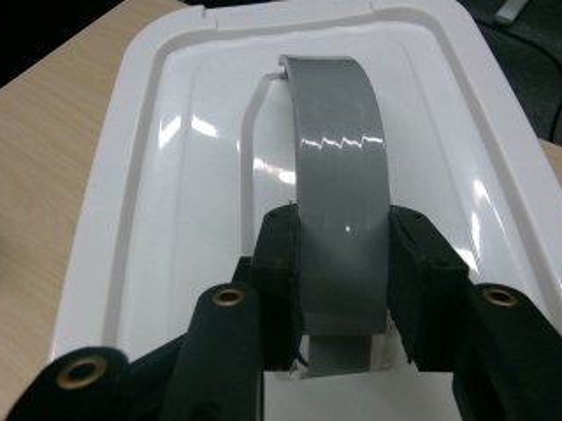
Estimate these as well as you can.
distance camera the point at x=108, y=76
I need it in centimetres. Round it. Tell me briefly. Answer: 51 cm from the camera.
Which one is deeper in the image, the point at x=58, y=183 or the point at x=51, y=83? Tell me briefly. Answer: Looks like the point at x=51, y=83.
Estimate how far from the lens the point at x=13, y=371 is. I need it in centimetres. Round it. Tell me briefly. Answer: Close to 34 cm.
